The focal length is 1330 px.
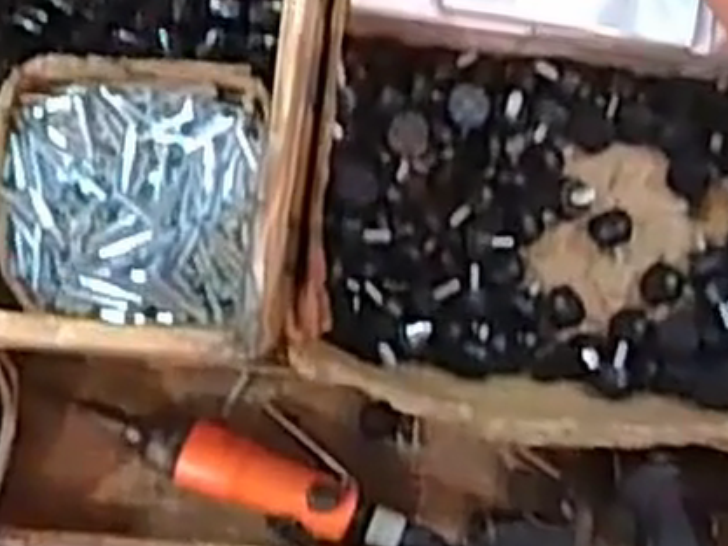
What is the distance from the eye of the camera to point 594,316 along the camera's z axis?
0.85m

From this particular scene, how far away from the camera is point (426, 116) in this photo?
83.0 centimetres

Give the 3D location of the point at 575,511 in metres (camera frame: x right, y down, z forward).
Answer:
(0.142, 0.160, 0.896)

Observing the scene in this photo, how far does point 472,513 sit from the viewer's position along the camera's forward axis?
888 mm

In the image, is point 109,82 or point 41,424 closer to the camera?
point 109,82

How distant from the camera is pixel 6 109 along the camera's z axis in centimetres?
76.5

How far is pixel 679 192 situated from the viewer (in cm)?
86.0

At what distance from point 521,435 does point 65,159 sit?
306 millimetres

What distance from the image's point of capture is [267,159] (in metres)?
0.68

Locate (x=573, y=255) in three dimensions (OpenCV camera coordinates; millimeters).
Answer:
(136, -12, 858)

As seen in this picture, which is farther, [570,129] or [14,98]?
[570,129]

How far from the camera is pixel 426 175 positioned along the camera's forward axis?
839 mm

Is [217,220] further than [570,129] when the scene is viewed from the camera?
No

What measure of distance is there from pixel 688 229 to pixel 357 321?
22.8 cm

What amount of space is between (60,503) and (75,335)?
10.16 inches

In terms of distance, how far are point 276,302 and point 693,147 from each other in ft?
1.07

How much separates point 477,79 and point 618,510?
0.987 ft

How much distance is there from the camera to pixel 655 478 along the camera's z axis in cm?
86.3

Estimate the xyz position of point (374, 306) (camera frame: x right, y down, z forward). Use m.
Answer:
(0.007, 0.020, 0.824)

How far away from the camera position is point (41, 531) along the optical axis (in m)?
0.85

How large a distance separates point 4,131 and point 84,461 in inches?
9.40
